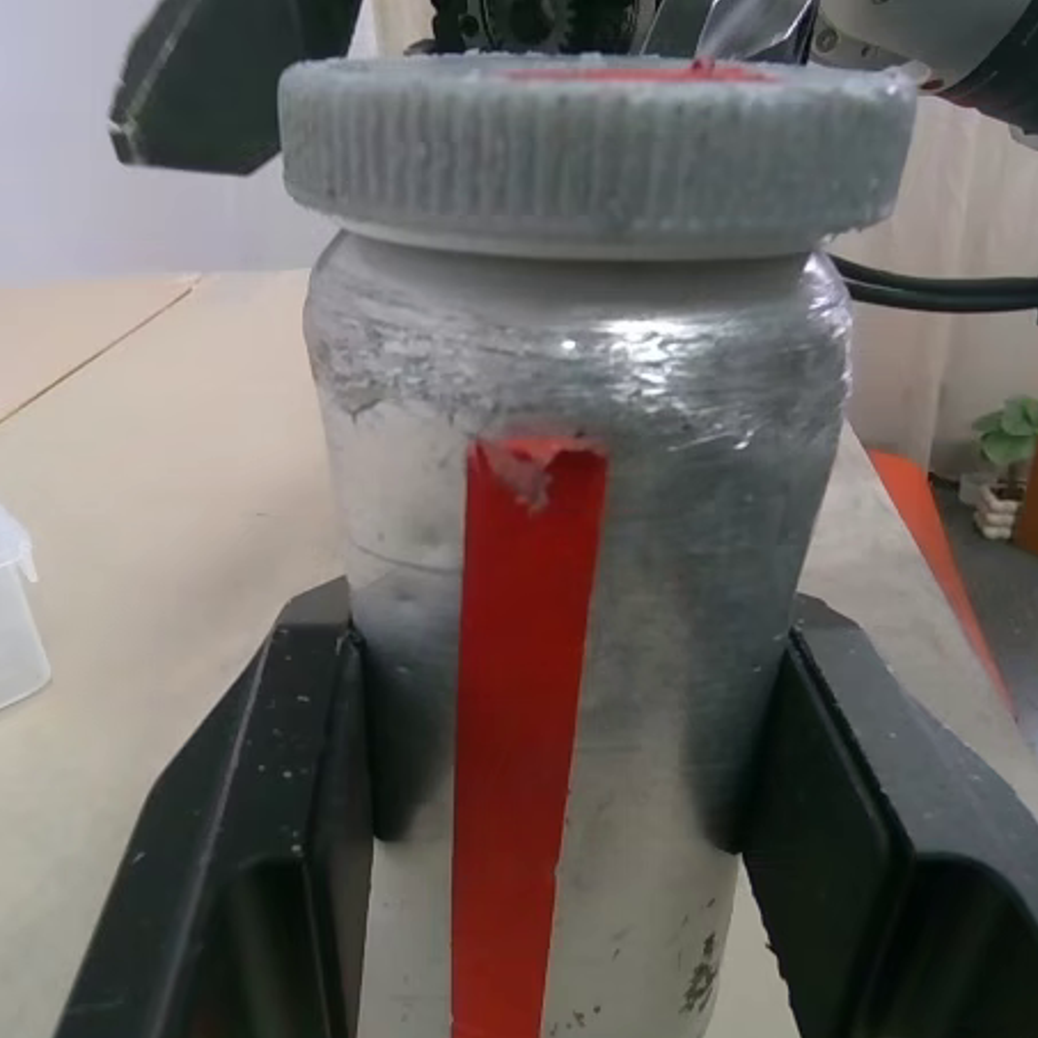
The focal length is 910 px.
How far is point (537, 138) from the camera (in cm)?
5.6
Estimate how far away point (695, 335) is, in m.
0.060
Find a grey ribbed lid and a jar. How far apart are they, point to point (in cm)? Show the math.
Grey ribbed lid: pixel (578, 156), depth: about 5.6 cm
Jar: pixel (573, 269), depth: about 6.0 cm
Gap across the image: about 0.6 cm
Depth gap = 6.0 - 5.6 = 0.4 cm
Total distance = sqrt(gap across the image^2 + depth gap^2) = sqrt(0.6^2 + 0.4^2) = 0.7 cm
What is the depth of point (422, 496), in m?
0.065
